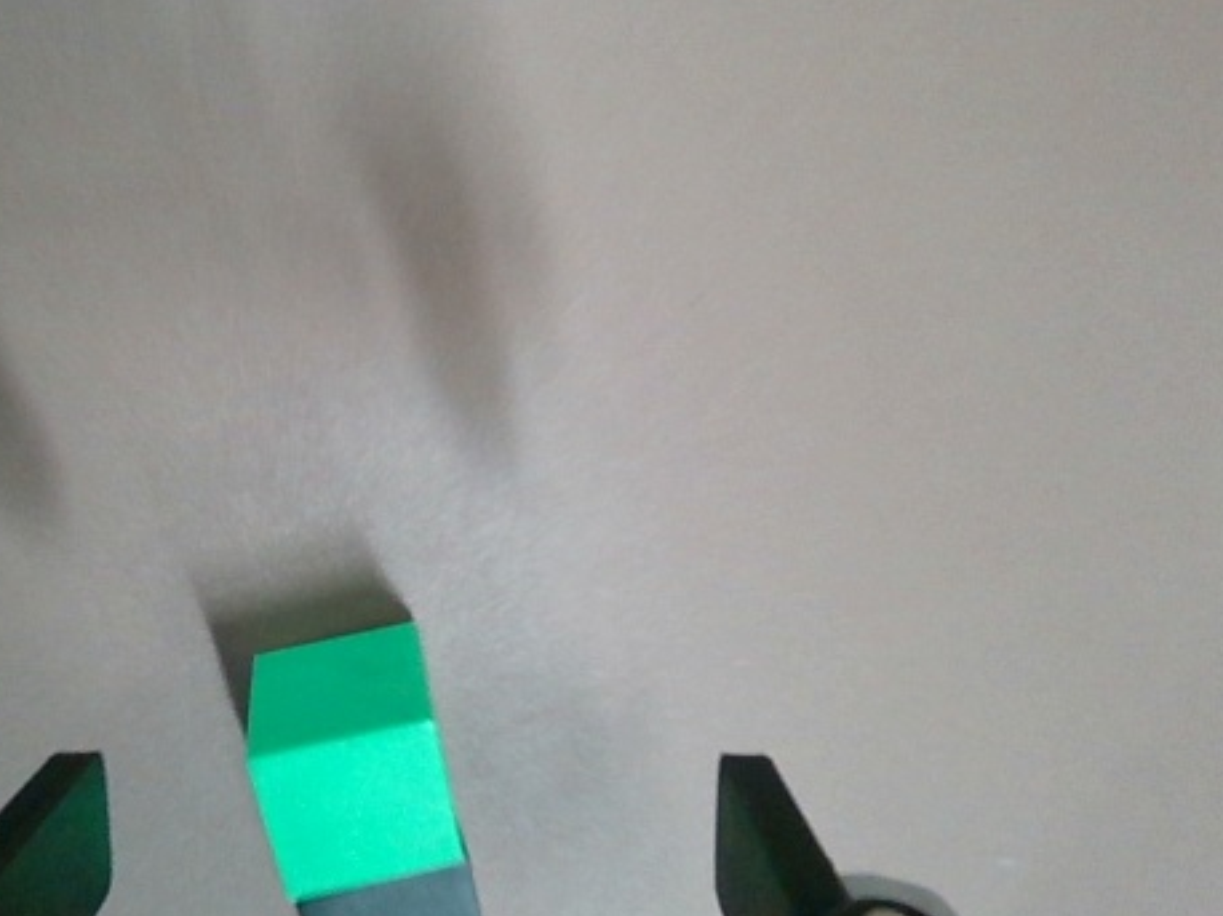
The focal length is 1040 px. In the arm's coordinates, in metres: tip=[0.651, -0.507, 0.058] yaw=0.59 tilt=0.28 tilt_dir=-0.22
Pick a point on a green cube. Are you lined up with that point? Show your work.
Green cube: pixel (345, 751)
Going straight down, the gripper lands at: (400, 750)
Error right in the image ≈ -0.010 m
Error up in the image ≈ 0.001 m
Image right, in the arm's axes = (cos(yaw), sin(yaw)) = (cos(0.59), sin(0.59)) = (0.831, 0.556)
Image up, in the arm's axes = (-sin(yaw), cos(yaw)) = (-0.556, 0.831)
Move = error right × image right + error up × image up = -0.010 × (0.831, 0.556) + 0.001 × (-0.556, 0.831) = (-0.009, -0.005) m
Target = tip + move = (0.651, -0.507) + (-0.009, -0.005) = (0.642, -0.512) m
Length of the move = √((-0.009)² + (-0.005)²) = 0.010 m
Lined up (within 0.02 m)? 0.010 < 0.02, so yes
